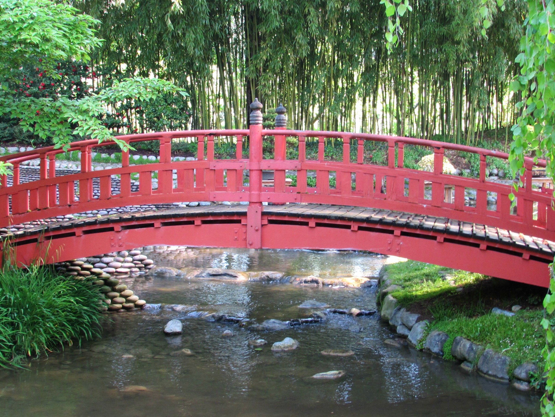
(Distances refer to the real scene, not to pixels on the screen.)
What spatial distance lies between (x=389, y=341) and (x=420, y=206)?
4.66ft

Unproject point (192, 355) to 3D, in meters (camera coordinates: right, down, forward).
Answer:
(-0.79, 1.36, 5.24)

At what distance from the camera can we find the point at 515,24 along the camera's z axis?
10103 millimetres

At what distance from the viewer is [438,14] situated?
34.5 feet

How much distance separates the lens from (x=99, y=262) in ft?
28.3

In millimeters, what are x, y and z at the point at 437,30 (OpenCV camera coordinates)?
(2906, -3225, 10272)

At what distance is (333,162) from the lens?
516cm

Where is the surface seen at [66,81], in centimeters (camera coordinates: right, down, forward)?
(-474, -284, 1270)

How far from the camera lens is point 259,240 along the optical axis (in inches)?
211

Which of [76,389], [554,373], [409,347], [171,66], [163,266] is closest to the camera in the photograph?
[554,373]

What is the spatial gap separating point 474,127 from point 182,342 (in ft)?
30.5

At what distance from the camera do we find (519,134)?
1724 millimetres

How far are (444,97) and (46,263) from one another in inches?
364

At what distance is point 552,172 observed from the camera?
181cm

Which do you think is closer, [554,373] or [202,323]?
[554,373]

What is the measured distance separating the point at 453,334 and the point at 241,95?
8531 mm

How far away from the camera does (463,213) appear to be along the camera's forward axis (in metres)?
4.88

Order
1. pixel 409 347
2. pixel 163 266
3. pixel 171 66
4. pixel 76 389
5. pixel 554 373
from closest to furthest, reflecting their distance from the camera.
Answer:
1. pixel 554 373
2. pixel 76 389
3. pixel 409 347
4. pixel 163 266
5. pixel 171 66

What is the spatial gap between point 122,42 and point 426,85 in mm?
6294

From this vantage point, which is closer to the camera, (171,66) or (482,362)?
(482,362)

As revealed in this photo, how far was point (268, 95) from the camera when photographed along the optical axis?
37.4ft

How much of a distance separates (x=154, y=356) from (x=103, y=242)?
4.15ft
